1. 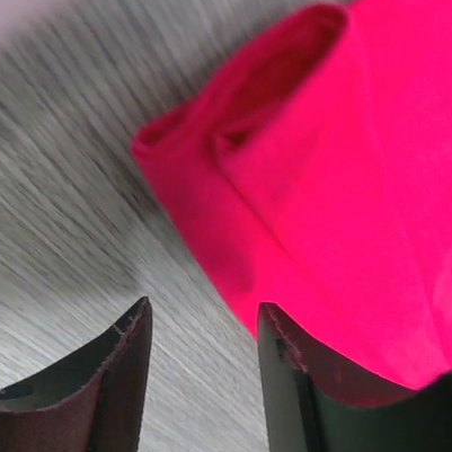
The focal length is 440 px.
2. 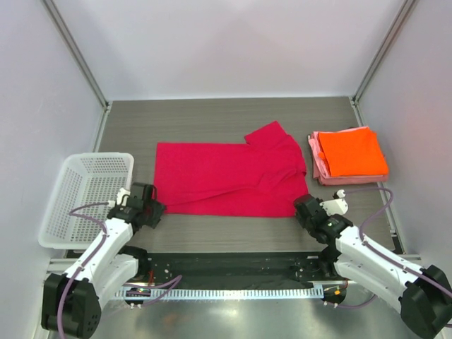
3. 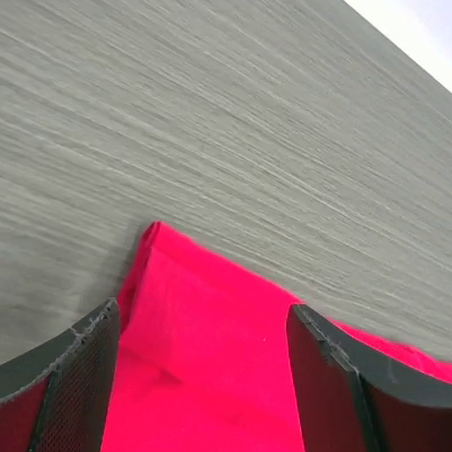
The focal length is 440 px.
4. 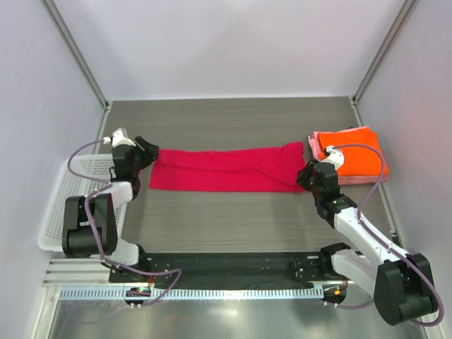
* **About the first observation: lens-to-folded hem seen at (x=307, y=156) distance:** 15 cm
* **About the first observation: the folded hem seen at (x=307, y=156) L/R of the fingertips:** right
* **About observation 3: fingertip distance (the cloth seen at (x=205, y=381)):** 11 cm
